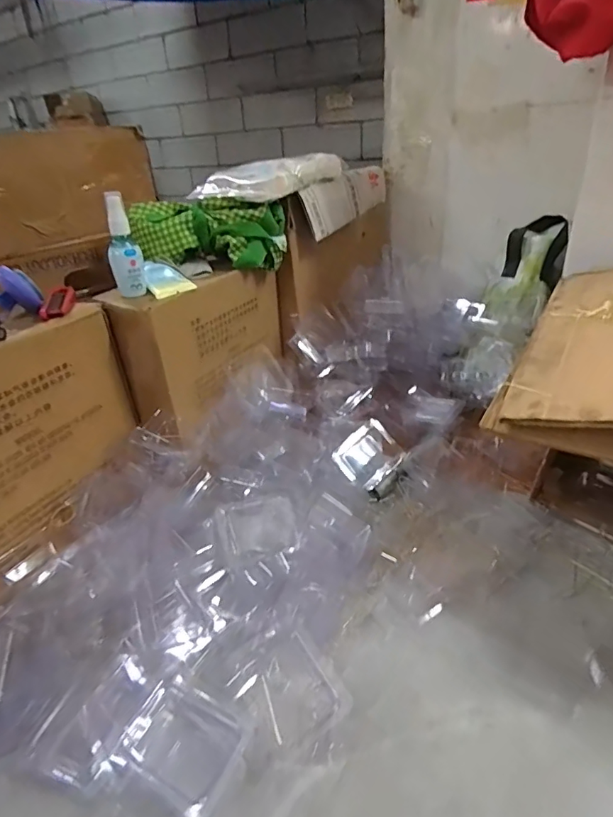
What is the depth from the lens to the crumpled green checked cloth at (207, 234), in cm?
69.0
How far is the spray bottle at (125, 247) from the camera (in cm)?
57.9
